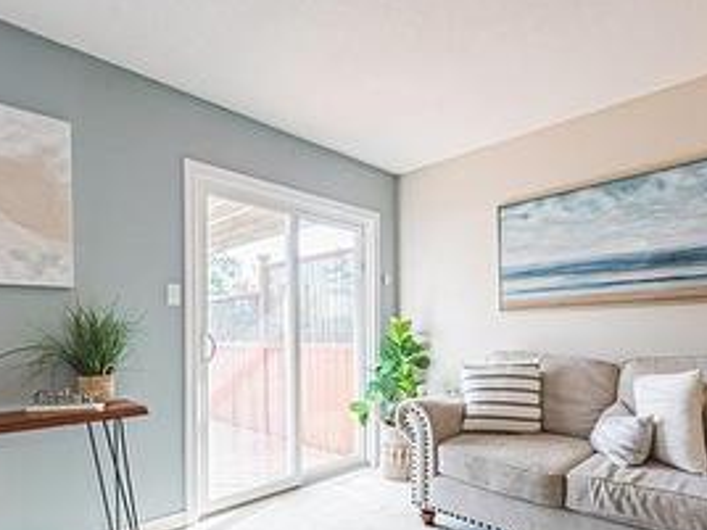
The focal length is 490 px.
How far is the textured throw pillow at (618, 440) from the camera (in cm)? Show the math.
Edge pixels: (590, 436), (653, 436)
Real span ≈ 25.7 cm
Apparent span = 653 - 590 = 63 px
Distance from the camera = focal length · real span / apparent span = 490 · 25.7 / 63 = 199.9 cm
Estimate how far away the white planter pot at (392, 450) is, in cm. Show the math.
Edge pixels: (394, 427), (394, 481)
Real span ≈ 37.7 cm
Apparent span = 481 - 427 = 54 px
Distance from the camera = focal length · real span / apparent span = 490 · 37.7 / 54 = 342.1 cm
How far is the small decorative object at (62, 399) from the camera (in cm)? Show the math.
Edge pixels: (29, 398), (106, 399)
Real span ≈ 32.6 cm
Apparent span = √((106 - 29)² + (399 - 398)²) = 77 px
Distance from the camera = focal length · real span / apparent span = 490 · 32.6 / 77 = 207.5 cm
